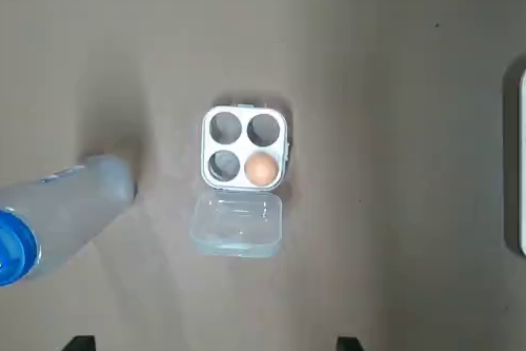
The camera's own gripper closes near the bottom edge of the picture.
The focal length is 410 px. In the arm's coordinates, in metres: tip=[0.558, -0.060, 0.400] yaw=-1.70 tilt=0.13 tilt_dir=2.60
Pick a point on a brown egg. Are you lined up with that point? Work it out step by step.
Brown egg: pixel (261, 167)
Where the gripper would land: (253, 180)
Offset right in the picture ≈ 0.010 m
Offset up in the picture ≈ 0.017 m
Picture right, in the arm's axes = (cos(yaw), sin(yaw)) = (cos(-1.70), sin(-1.70)) = (-0.129, -0.992)
Picture up, in the arm's axes = (-sin(yaw), cos(yaw)) = (0.992, -0.129)
Move = offset right · picture right + offset up · picture up = 0.010 · (-0.129, -0.992) + 0.017 · (0.992, -0.129) = (0.016, -0.012) m
New position = tip + move = (0.558, -0.060) + (0.016, -0.012) = (0.574, -0.072) m
Length of the move = √(0.016² + (-0.012)²) = 0.02000 m
Lined up (within 0.02 m)? 0.02000 ≥ 0.02, so no
